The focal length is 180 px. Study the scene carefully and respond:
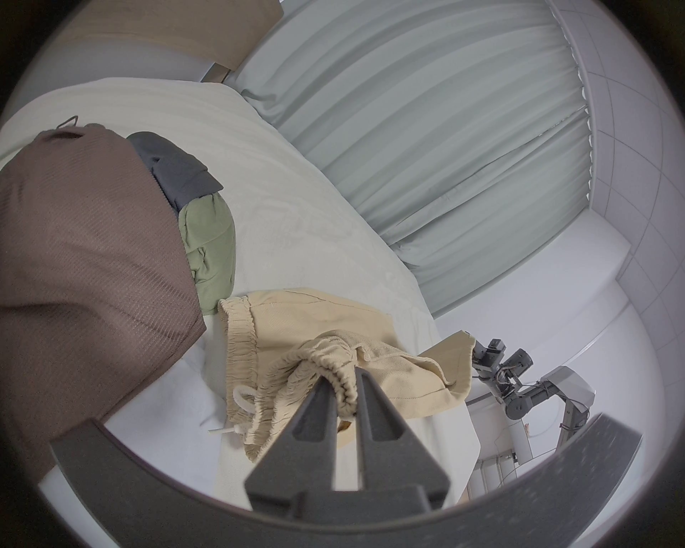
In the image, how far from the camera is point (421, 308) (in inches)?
43.88

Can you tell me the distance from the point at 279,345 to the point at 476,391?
2.687 metres

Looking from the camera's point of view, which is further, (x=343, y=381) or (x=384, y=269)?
(x=384, y=269)

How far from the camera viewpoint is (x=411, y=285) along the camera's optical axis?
126.9 centimetres

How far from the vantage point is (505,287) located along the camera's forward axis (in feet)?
5.442

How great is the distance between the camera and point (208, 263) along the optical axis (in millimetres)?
158

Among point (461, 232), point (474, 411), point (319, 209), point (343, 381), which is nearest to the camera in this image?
point (343, 381)

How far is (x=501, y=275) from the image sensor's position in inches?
67.20

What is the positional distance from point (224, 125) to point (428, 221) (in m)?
1.293

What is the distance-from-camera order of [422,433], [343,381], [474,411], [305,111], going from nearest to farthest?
[343,381]
[422,433]
[305,111]
[474,411]

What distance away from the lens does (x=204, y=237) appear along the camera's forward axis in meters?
0.160

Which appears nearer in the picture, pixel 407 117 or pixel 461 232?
pixel 407 117

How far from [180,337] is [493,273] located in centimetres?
237.8

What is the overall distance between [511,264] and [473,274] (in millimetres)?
529

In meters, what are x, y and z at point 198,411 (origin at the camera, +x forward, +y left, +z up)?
(0.091, 0.102, -0.098)

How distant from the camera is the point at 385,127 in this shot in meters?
0.846

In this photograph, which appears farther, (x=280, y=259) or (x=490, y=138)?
(x=490, y=138)

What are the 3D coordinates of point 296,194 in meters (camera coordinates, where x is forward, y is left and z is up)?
(0.499, 0.132, 0.229)

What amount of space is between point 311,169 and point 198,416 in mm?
979

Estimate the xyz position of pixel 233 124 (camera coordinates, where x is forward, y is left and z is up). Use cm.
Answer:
(40.8, 32.6, 44.8)

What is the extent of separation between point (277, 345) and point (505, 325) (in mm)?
2326

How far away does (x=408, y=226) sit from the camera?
1288 mm

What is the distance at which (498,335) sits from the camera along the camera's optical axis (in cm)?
154.8
